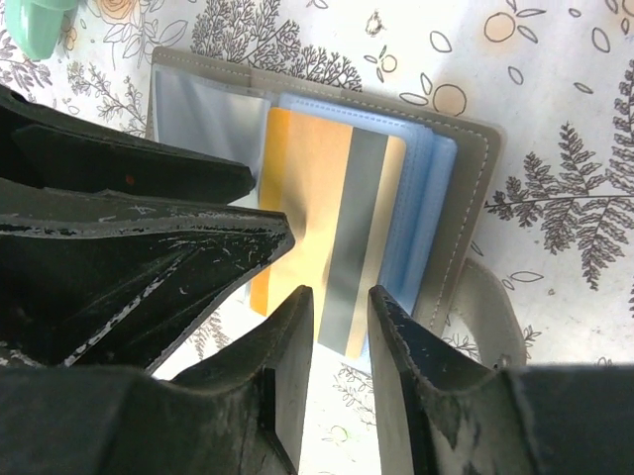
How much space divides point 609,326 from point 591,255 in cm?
2.2

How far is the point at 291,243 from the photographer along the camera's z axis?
0.155 m

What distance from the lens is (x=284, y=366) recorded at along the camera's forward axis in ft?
0.272

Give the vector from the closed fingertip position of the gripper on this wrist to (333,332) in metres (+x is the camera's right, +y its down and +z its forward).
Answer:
(-0.001, 0.018, 0.020)

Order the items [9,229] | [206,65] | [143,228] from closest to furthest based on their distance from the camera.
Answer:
[9,229], [143,228], [206,65]

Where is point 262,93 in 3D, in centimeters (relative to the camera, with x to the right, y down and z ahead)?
(-2.2, -5.8, 17.4)

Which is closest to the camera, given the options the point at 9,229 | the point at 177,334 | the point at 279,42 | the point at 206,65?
the point at 9,229

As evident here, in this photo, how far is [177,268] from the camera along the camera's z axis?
0.129 m

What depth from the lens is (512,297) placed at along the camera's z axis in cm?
13.4

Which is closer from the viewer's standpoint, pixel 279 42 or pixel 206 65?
pixel 279 42

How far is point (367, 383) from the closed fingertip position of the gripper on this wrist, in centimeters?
5.0

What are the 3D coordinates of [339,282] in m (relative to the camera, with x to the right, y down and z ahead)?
(0.008, 0.017, 0.159)

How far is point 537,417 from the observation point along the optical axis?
3.0 centimetres

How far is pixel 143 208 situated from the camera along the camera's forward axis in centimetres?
11.8

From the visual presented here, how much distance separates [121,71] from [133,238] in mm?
144

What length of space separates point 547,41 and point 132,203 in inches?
4.80

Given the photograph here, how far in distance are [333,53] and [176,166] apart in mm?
71

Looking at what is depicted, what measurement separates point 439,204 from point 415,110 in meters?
0.032

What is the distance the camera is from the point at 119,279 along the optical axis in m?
0.121

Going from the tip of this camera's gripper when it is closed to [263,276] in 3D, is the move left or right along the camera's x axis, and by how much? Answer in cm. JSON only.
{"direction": "left", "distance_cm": 3.0}

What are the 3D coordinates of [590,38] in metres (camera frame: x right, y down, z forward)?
(0.072, -0.053, 0.109)

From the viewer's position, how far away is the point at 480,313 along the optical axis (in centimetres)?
13.7

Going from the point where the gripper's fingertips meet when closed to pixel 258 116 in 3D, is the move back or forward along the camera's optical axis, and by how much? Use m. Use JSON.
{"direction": "forward", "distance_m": 0.024}

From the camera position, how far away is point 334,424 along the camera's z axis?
190mm

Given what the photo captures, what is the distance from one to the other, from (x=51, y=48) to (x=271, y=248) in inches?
7.37

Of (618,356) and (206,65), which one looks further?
(206,65)

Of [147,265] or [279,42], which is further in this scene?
[279,42]
